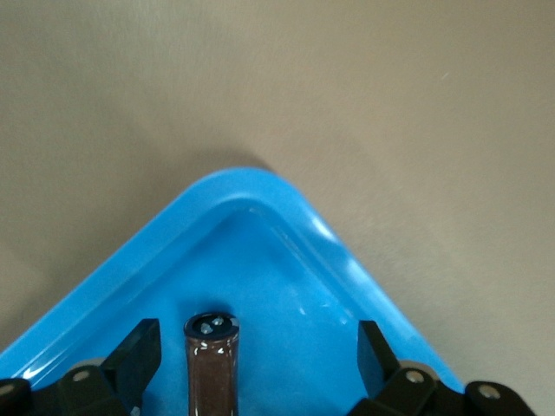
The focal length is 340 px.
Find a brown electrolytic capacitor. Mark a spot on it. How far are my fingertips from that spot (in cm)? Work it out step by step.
Where the fingertips would meet: pixel (259, 338), depth ≈ 16.4 cm
Brown electrolytic capacitor: pixel (212, 369), depth ≈ 16.8 cm
Forward = object depth - fingertip depth = 16.8 - 16.4 = 0.4 cm
Right of the fingertips ≈ -2.4 cm
Down from the fingertips ≈ 1.7 cm
Straight-line distance = sqrt(forward^2 + right^2 + down^2) = sqrt(0.4^2 + (-2.4)^2 + 1.7^2) = 3.0 cm
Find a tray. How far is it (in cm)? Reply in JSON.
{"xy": [260, 260], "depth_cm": 18.8}
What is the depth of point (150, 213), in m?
0.18
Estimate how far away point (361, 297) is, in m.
0.17
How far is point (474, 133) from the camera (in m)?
0.18
